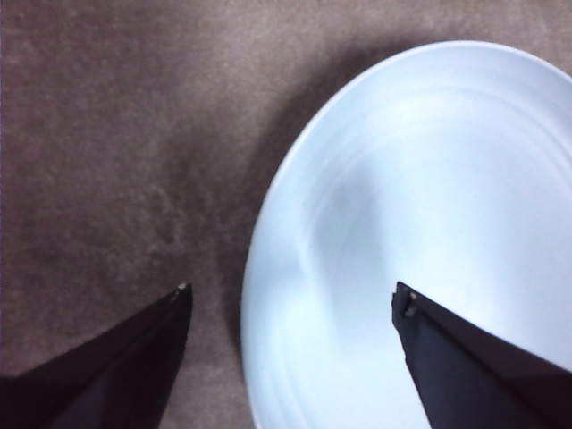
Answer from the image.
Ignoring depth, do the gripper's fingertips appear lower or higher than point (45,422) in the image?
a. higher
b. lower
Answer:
a
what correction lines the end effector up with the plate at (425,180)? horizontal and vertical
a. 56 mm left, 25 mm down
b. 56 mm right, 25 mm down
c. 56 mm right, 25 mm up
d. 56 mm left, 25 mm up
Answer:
c
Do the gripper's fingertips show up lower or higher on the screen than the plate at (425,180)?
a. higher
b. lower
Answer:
b
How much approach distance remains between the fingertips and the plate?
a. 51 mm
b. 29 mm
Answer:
a
